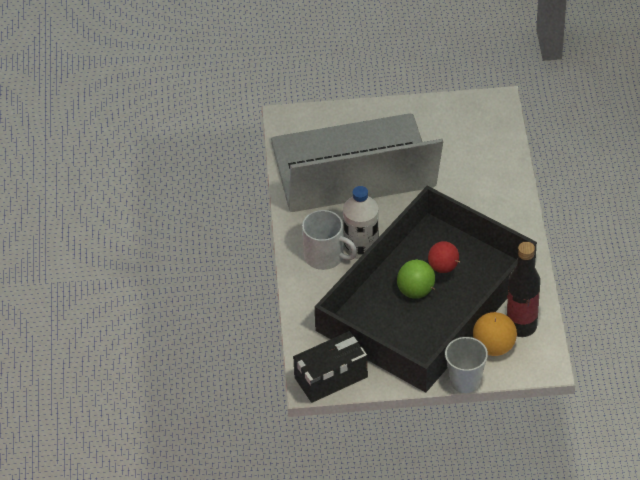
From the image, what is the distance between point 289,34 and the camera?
5.940m

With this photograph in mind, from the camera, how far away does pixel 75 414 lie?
5.146 metres

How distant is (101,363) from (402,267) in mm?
1158

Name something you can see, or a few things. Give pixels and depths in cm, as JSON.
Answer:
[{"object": "mug", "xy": [325, 240], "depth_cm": 435.0}, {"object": "cup", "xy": [466, 363], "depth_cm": 423.0}]

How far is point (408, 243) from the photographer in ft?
14.605

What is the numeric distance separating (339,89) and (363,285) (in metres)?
1.498

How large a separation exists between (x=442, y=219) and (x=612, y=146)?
1275 mm

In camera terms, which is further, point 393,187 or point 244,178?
point 244,178

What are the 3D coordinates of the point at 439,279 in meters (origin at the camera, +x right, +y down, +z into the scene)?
(0.235, 0.078, 4.389)

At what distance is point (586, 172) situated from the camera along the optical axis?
5589 millimetres

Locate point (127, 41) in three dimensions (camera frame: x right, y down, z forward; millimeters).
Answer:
(-513, -529, 5941)

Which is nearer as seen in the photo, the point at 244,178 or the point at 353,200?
the point at 353,200

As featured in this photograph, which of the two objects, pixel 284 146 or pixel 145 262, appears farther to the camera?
pixel 145 262

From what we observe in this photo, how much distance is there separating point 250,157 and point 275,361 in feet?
2.153

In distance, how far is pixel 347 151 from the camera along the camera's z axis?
181.36 inches

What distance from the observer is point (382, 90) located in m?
5.795

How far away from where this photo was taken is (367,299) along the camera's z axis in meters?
4.361

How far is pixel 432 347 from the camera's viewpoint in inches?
168.49
